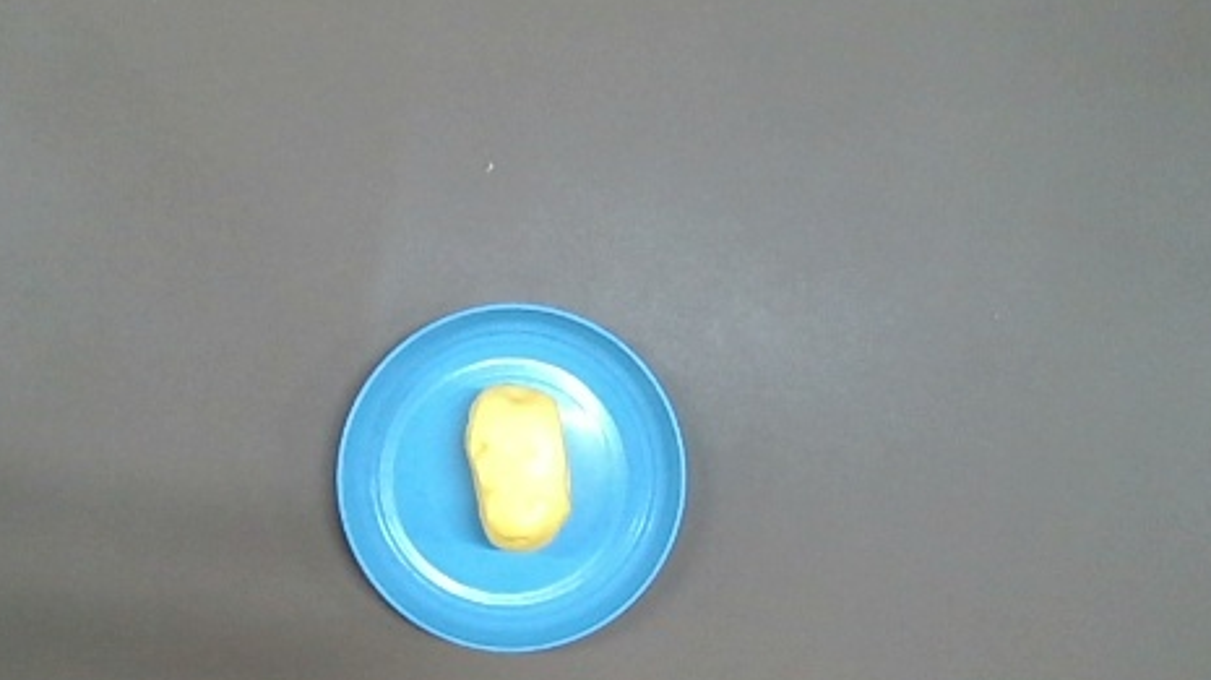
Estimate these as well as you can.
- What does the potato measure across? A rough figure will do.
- 5cm.
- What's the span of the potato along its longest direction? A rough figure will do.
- 9cm.
